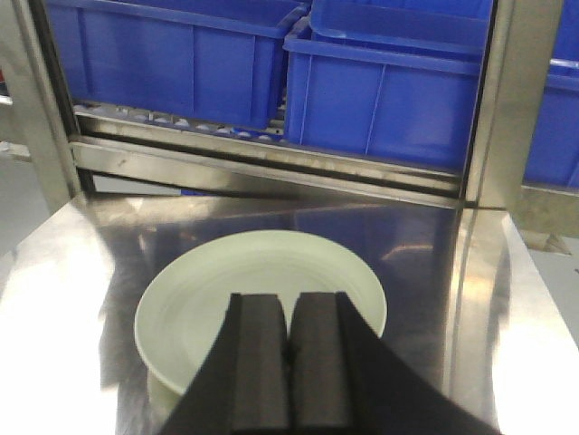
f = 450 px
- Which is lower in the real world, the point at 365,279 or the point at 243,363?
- the point at 365,279
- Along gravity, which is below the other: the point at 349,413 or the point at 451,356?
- the point at 451,356
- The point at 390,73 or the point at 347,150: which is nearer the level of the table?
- the point at 347,150
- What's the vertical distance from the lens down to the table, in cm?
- 30.7 centimeters
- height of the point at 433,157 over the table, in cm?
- 4.0 centimeters
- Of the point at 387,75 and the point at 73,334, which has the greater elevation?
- the point at 387,75
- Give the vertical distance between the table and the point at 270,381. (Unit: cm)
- 23.7 centimeters
